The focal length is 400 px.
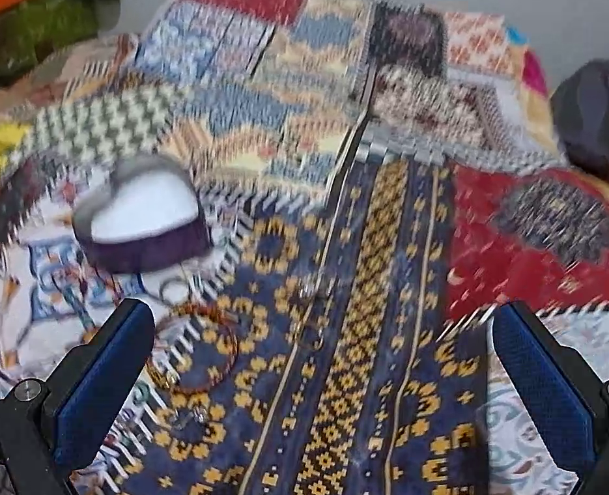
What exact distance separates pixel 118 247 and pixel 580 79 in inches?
62.46

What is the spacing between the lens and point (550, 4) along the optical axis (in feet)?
3.536

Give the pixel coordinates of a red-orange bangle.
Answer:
(203, 352)

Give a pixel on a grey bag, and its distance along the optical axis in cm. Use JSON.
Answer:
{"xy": [587, 114], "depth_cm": 111.7}

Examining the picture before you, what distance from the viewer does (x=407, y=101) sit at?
1.854 ft

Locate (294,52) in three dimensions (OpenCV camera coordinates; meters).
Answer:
(-0.020, -0.328, 0.623)

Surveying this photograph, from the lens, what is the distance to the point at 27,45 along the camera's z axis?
1.166 metres

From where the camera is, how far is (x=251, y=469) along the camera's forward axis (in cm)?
17.9

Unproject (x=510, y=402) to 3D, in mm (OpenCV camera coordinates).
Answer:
(95, 77, 163)

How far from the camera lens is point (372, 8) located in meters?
0.679

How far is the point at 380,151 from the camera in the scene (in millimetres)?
347

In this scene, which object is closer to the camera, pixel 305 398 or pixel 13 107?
pixel 305 398

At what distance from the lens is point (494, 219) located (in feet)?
0.939

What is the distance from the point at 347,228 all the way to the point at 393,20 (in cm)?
56.3

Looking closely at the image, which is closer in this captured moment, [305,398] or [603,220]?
[305,398]

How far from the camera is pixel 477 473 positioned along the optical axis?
149 millimetres

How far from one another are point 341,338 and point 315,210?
9.8 cm

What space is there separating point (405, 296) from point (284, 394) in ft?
0.347

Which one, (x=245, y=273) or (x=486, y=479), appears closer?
(x=486, y=479)

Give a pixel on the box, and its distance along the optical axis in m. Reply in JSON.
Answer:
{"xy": [144, 218], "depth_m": 0.277}
